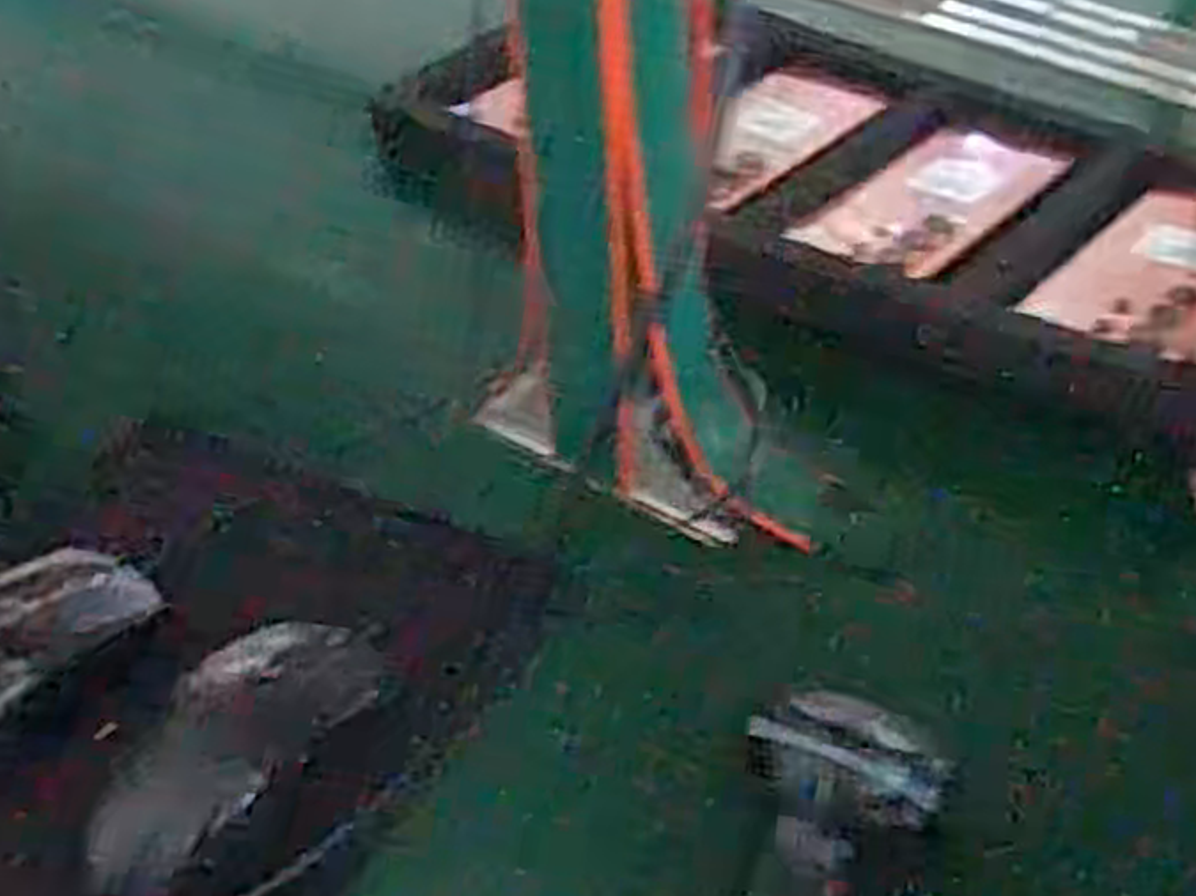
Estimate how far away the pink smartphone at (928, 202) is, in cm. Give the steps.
Opposite edges: (784, 237), (1071, 160)
Physical size across the view ≈ 15.1 cm
Apparent size = √((1071 − 784)² + (237 − 160)²) = 297 px
Focal length ≈ 1360 px
Depth = focal length × physical size / apparent size = 1360 × 15.1 / 297 = 69.1 cm
